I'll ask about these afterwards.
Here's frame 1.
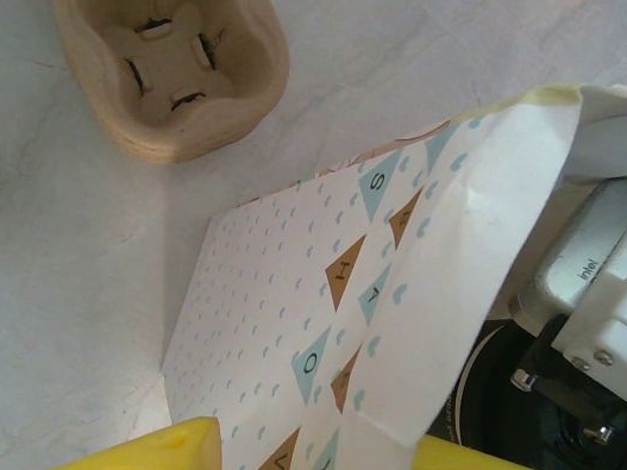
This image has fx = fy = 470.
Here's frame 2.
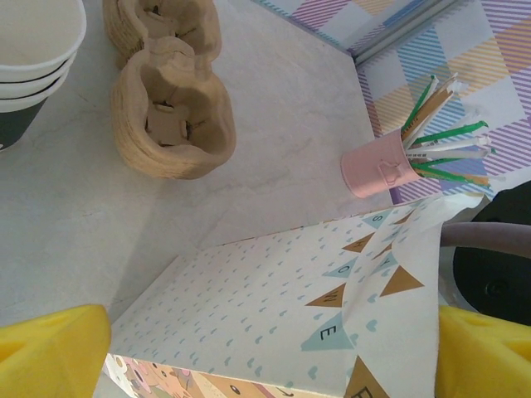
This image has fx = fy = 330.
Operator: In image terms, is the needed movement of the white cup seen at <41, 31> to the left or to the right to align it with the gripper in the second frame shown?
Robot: Right
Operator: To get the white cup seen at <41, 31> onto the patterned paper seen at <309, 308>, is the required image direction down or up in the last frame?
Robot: Down
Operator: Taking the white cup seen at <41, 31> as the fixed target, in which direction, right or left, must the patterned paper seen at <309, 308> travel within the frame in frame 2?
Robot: Left
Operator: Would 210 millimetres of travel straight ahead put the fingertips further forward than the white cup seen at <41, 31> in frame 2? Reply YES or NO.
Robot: YES
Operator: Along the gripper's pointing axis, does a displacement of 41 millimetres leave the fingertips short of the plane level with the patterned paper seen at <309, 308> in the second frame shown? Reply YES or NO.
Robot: NO
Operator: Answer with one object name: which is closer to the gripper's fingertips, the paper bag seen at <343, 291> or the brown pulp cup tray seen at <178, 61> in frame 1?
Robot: The paper bag
